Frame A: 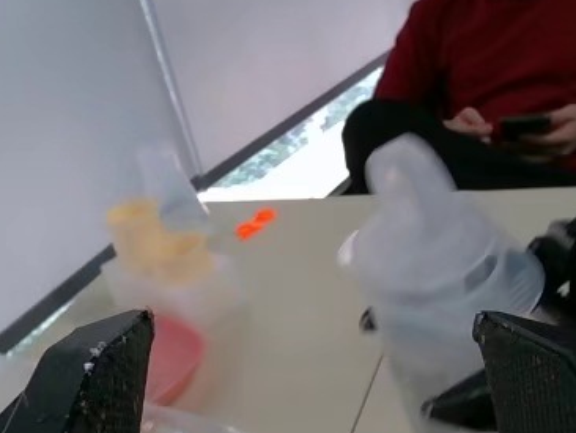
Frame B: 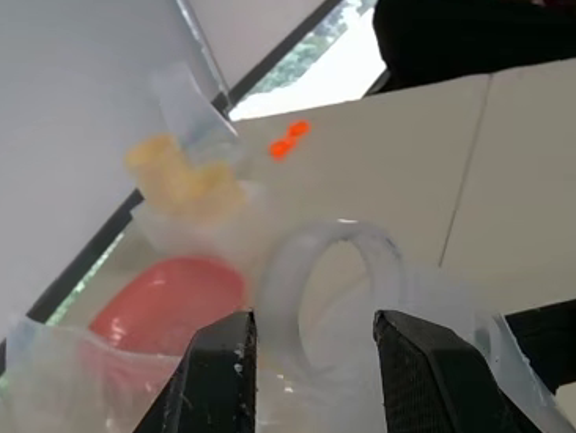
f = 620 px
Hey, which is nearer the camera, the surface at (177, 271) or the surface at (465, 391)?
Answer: the surface at (465, 391)
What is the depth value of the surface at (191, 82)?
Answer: approx. 69.1 centimeters
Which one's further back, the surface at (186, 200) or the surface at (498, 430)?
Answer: the surface at (186, 200)
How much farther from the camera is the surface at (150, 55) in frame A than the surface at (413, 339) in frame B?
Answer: 98.0 centimeters
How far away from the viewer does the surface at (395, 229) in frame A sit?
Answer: approx. 17.0 centimeters
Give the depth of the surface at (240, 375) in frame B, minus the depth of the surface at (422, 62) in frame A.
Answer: -118.8 centimeters
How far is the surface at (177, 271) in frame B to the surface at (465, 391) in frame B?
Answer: approx. 48.4 centimeters
